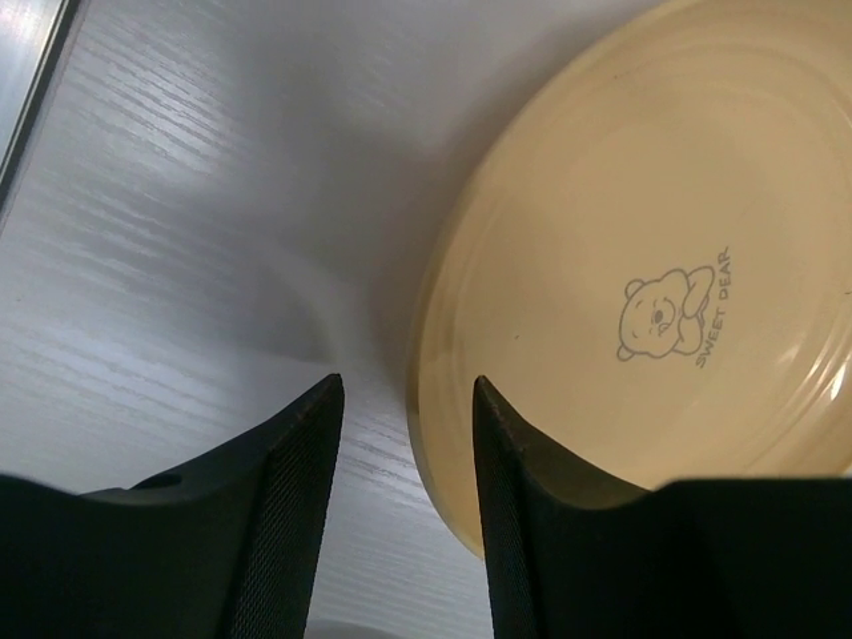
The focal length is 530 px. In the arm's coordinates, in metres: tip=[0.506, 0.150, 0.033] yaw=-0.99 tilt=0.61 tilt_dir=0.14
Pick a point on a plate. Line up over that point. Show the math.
Plate: pixel (640, 272)
Spot straight below the gripper: (393, 362)
Gap right in the picture ≈ 0.085 m
Gap up in the picture ≈ 0.023 m
Picture right, in the arm's axes = (cos(yaw), sin(yaw)) = (cos(-0.99), sin(-0.99)) = (0.549, -0.836)
Picture up, in the arm's axes = (-sin(yaw), cos(yaw)) = (0.836, 0.549)
Move = gap right * picture right + gap up * picture up = 0.085 * (0.549, -0.836) + 0.023 * (0.836, 0.549) = (0.066, -0.058) m
New position = tip + move = (0.506, 0.150) + (0.066, -0.058) = (0.572, 0.092) m
Distance to move = sqrt(0.066^2 + (-0.058)^2) = 0.088 m
Lined up to begin with (within 0.02 m)? 0.088 >= 0.02, so no
